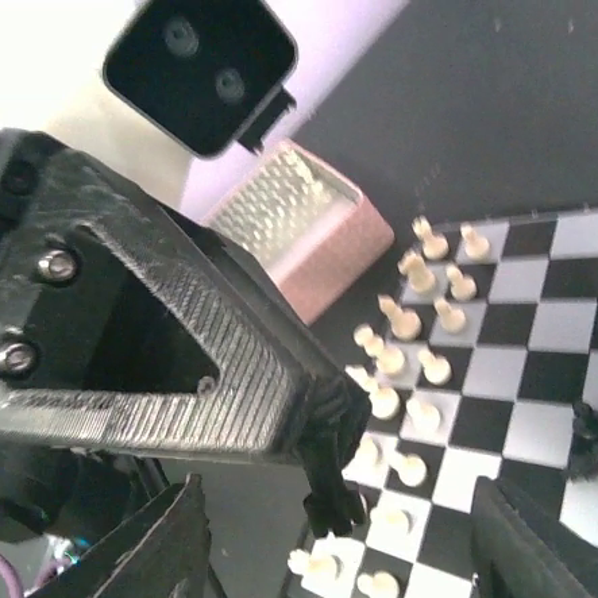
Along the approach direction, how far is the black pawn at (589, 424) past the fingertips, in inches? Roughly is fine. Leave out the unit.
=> 5
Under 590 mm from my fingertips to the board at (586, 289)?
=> Yes
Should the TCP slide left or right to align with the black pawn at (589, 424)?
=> right
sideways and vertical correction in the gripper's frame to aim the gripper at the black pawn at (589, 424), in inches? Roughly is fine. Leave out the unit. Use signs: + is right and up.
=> (5, -3)
